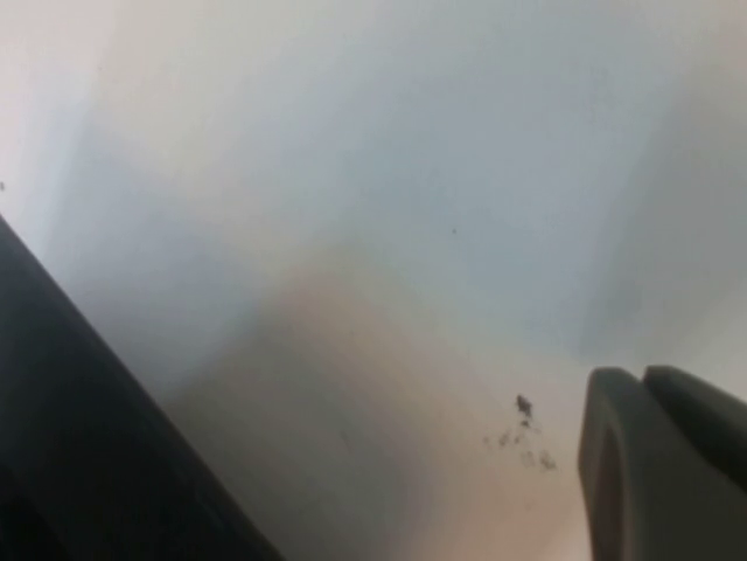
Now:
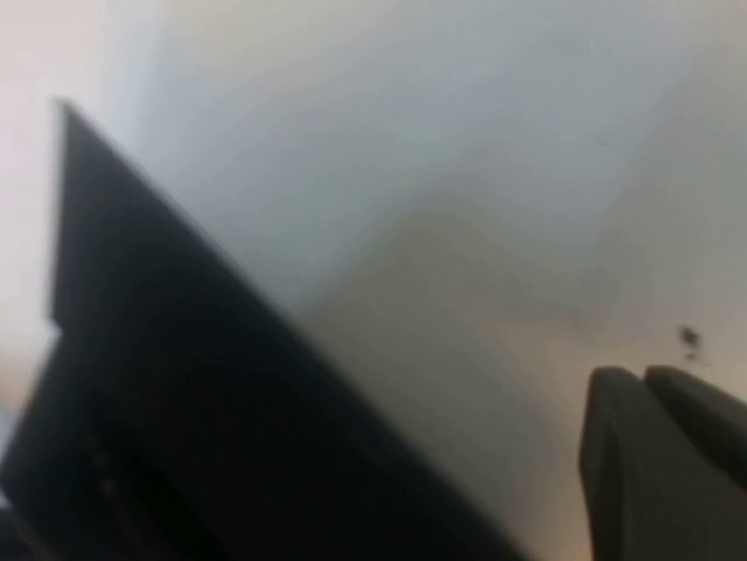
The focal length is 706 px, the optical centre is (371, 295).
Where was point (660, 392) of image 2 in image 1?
on the gripper
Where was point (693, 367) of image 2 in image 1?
[534, 435]
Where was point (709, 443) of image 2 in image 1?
on the gripper
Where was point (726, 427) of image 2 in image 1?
on the gripper
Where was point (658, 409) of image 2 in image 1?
on the gripper
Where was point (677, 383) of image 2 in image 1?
on the gripper
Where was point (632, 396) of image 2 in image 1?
on the gripper
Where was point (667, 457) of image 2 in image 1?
on the gripper
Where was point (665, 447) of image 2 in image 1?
on the gripper
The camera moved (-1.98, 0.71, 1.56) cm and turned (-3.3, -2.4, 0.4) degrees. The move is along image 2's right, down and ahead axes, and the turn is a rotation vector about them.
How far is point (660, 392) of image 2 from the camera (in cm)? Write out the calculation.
Same point in image 1: it moves with the camera, so can't triangulate
Depth ≈ 10.4 cm
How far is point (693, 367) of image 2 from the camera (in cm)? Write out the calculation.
Same point in image 1: (534, 435)
Lens distortion: small
Without the rotation = (534, 435) rotated by (3.3, 2.4, -0.4) degrees = (565, 393)
Shift in x = 565 − 693 = -128 px
Pixels from centre = 565 − 371 = 194 px
Depth = (focal length × move right − pixels from centre × move ahead) ÷ shift = (706 × (-1.98) − 194 × 1.56) ÷ (-128) = (-1397.88 − 302.64) ÷ (-128) = -1700.52 ÷ (-128) = 13.3 cm
